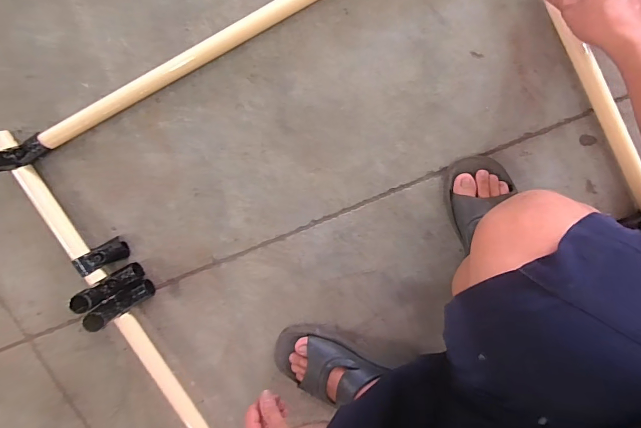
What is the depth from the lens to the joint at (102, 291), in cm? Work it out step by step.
Edge pixels: (70, 309), (142, 267)
Actual size across the line of sight: about 13.7 cm
Apparent size = sqrt((142 - 70)^2 + (309 - 267)^2) = 83 px
Focal length: about 370 px
Distance from the camera = focal length * actual size / apparent size = 370 * 13.7 / 83 = 61.1 cm
